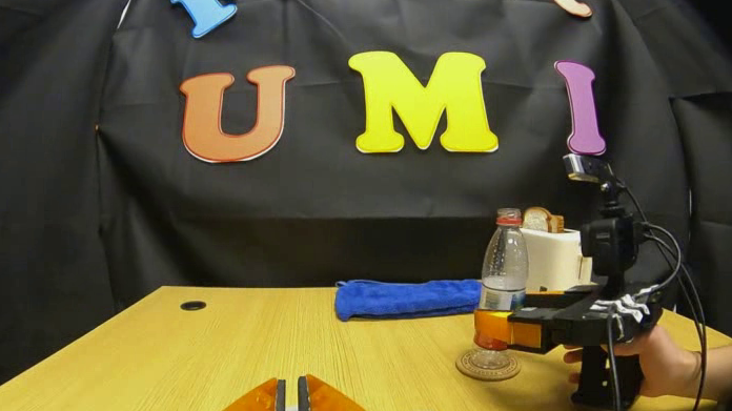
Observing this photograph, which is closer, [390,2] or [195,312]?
[195,312]

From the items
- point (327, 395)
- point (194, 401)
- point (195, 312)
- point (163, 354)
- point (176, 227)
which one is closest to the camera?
point (327, 395)

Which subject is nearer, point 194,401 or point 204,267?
point 194,401

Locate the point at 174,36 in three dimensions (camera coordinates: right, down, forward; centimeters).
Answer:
(-53.3, -61.3, 77.8)

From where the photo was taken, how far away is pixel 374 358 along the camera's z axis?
0.410 metres

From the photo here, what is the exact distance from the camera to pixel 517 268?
361 mm

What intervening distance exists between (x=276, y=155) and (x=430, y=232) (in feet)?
1.353

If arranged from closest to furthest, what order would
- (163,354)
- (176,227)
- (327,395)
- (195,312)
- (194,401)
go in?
(327,395) < (194,401) < (163,354) < (195,312) < (176,227)

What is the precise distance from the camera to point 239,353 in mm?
399

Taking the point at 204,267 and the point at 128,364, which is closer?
the point at 128,364

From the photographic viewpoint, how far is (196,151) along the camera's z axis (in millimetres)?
758

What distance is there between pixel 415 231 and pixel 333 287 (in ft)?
0.791

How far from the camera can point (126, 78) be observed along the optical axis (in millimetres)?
742

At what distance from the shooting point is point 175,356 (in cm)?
35.8

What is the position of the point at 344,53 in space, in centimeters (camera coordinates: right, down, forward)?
(-3.4, -44.2, 77.7)

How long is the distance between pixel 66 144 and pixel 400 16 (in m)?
0.975

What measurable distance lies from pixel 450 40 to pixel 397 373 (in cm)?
85.6

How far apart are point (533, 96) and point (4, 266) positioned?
1391 millimetres

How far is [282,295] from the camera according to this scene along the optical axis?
68.6 centimetres

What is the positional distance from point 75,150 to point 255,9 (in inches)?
27.08

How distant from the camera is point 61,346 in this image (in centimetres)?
51.7

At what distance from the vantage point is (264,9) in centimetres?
80.1

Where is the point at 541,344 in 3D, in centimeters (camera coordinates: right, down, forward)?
(17.9, 14.2, 27.0)
